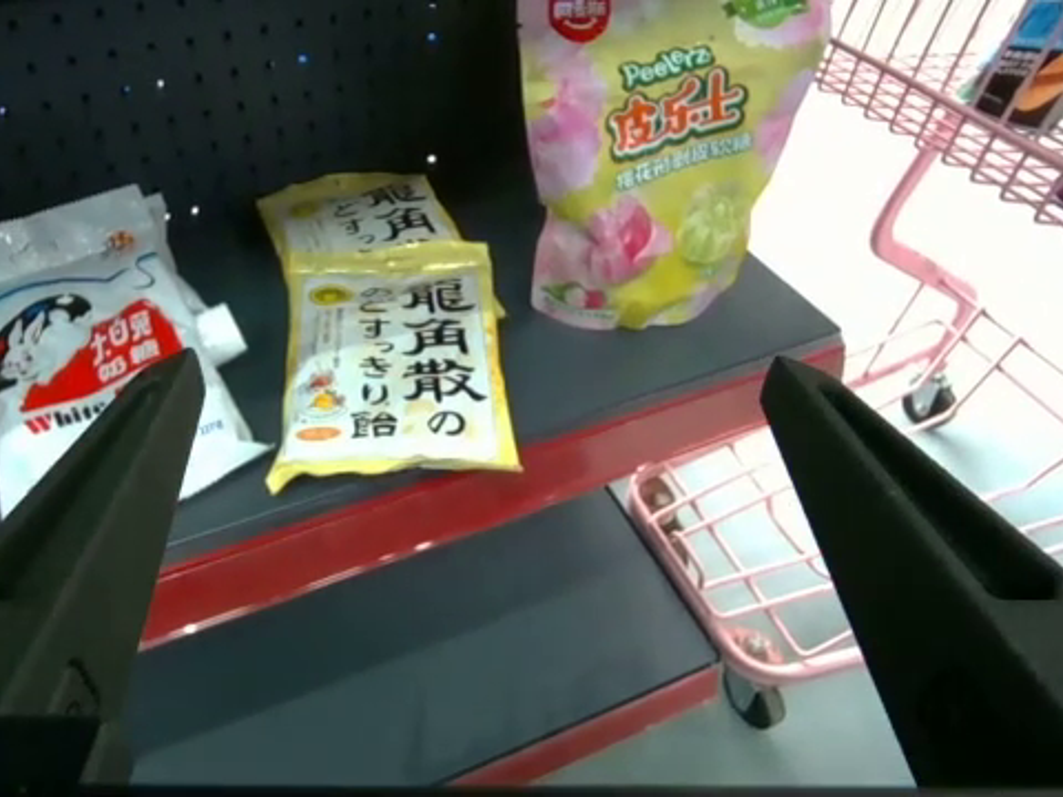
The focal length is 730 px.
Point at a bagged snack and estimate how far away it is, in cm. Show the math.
Pixel: (397, 397)
Endpoints: (287, 374), (496, 354)
Size in the image = sqrt((496 - 287)^2 + (374 - 354)^2) = 210 px
Actual size ≈ 12.0 cm
Depth = focal length * actual size / size in the image = 730 * 12.0 / 210 = 41.7 cm
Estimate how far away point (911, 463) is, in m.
0.100
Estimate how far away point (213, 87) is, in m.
0.497
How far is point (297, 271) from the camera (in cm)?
48.5
